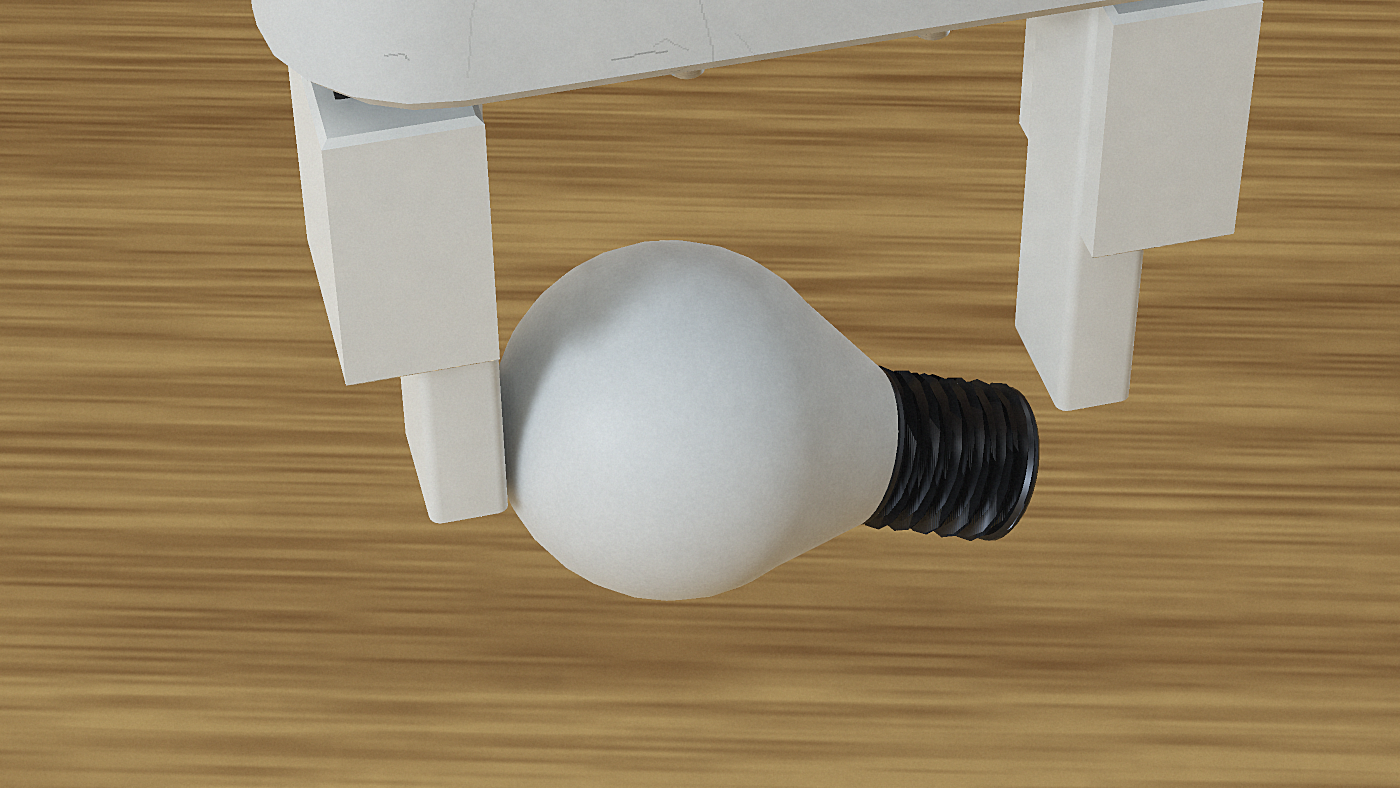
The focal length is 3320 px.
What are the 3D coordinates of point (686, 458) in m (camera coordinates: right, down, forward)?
(-0.002, 0.009, 0.481)

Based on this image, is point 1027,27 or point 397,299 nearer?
point 397,299

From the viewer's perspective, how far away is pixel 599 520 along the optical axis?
48.6cm

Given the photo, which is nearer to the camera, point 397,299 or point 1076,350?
point 397,299

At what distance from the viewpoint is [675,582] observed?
0.494 m

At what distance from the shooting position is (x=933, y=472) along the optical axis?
513 millimetres

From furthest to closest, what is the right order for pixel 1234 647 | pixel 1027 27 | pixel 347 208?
pixel 1234 647
pixel 1027 27
pixel 347 208

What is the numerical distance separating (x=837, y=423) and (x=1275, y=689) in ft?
0.497

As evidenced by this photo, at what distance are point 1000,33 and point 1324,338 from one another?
161 millimetres

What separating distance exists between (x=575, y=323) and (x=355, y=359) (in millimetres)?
40

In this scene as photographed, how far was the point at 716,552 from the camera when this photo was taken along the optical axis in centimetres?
48.9

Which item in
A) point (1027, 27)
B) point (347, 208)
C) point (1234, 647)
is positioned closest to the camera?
point (347, 208)

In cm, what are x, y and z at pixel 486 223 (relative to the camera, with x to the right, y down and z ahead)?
(-2.9, -2.3, 45.2)

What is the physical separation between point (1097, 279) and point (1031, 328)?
2.5 centimetres

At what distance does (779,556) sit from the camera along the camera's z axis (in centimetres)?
49.9

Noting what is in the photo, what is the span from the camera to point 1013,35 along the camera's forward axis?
2.767 feet

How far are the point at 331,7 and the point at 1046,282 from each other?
5.32 inches

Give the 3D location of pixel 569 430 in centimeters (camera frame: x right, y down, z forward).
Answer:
(-1.9, 0.5, 48.4)

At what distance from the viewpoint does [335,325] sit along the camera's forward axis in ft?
1.523

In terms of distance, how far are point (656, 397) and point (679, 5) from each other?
0.245ft

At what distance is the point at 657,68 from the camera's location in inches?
16.97

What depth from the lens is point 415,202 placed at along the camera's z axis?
446 mm
